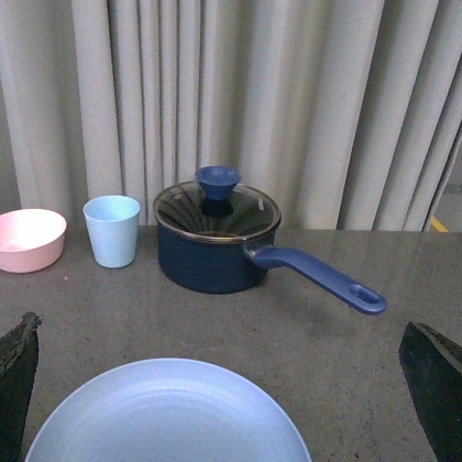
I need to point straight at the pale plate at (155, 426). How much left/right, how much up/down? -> 0.031 m to the left and 0.277 m down to line up with the pale plate at (155, 426).
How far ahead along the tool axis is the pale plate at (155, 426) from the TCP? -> The pale plate at (155, 426): 0.180 m.
